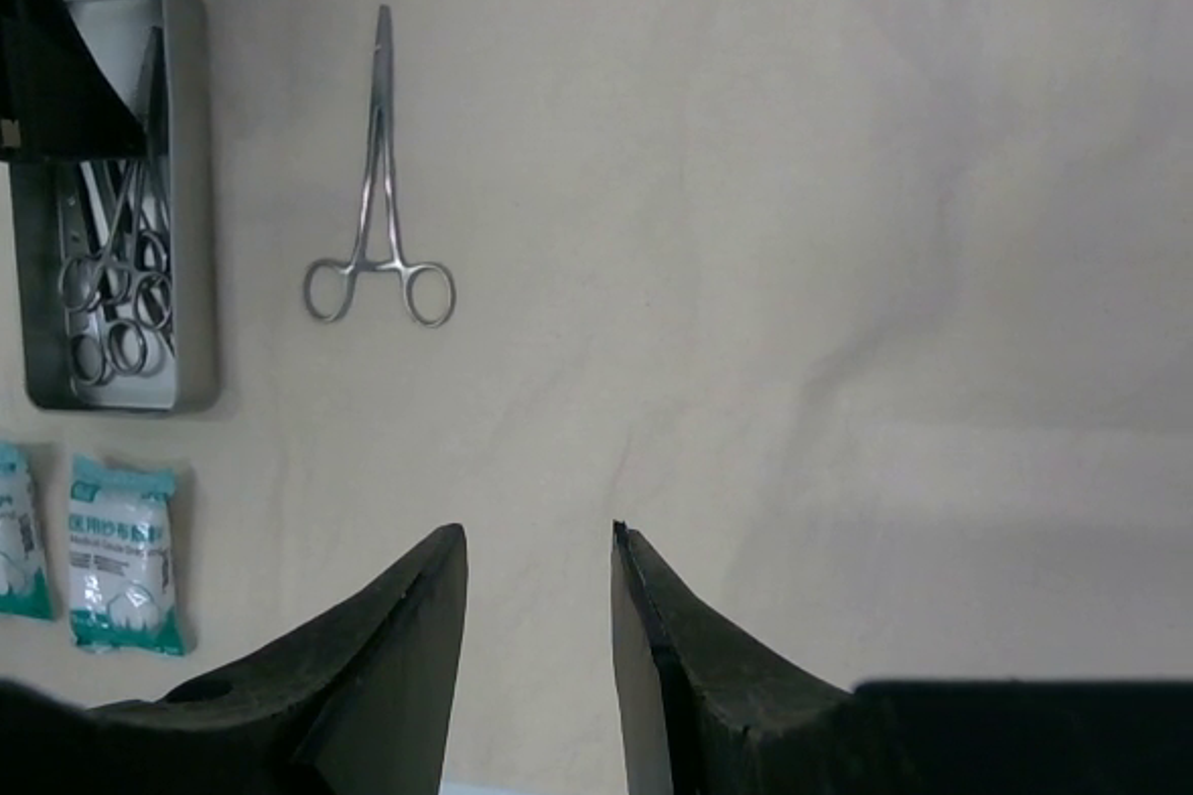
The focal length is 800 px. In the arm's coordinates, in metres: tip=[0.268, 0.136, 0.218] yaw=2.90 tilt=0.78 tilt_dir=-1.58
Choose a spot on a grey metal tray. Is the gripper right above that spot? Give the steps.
Grey metal tray: pixel (116, 5)
Going straight down, the gripper lands at: (662, 433)
Error right in the picture ≈ -0.260 m
Error up in the picture ≈ 0.199 m
Picture right, in the arm's axes = (cos(yaw), sin(yaw)) = (cos(2.90), sin(2.90)) = (-0.971, 0.239)
Picture up, in the arm's axes = (-sin(yaw), cos(yaw)) = (-0.239, -0.971)
Move = error right × picture right + error up × picture up = -0.260 × (-0.971, 0.239) + 0.199 × (-0.239, -0.971) = (0.205, -0.255) m
New position = tip + move = (0.268, 0.136) + (0.205, -0.255) = (0.473, -0.119) m
Distance to move = √(0.205² + (-0.255)²) = 0.327 m
Lined up (within 0.02 m)? 0.327 ≥ 0.02, so no
